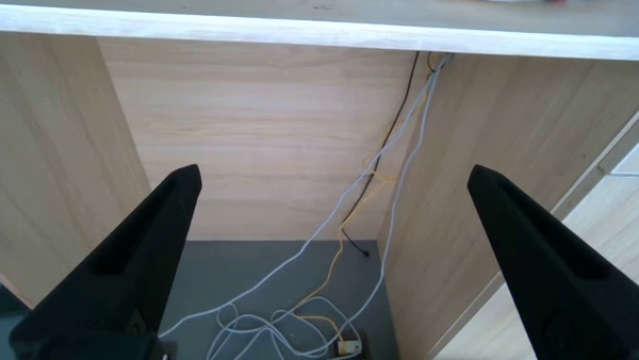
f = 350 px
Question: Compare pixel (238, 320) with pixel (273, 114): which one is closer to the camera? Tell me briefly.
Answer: Closer: pixel (273, 114)

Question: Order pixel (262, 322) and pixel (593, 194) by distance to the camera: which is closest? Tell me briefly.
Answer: Closer: pixel (593, 194)

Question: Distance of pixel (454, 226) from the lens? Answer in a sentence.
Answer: I'd estimate 76.1 cm.

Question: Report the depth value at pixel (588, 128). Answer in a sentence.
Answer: It's about 45.1 cm away.

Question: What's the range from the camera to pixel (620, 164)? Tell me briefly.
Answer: Looks like 43.7 cm.

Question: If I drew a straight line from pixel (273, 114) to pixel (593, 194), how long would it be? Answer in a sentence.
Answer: The distance is about 67.6 cm.

